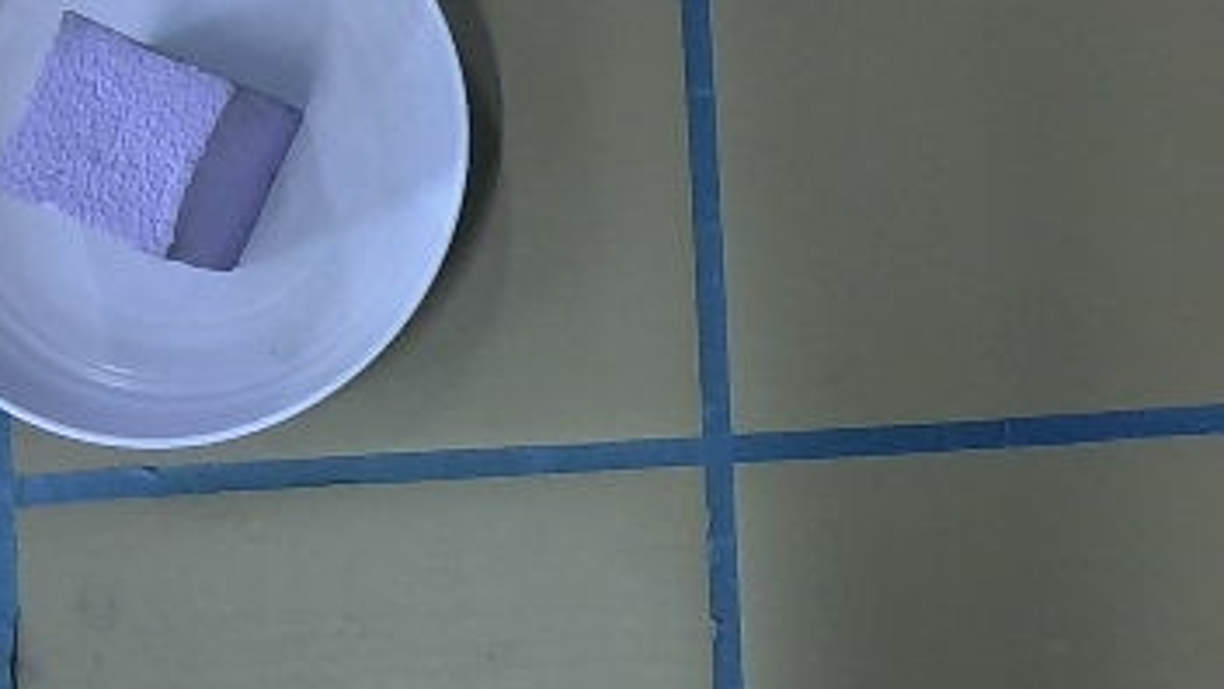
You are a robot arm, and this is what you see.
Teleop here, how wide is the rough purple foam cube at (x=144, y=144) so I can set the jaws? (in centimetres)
Around 5.3 cm, I'd say.
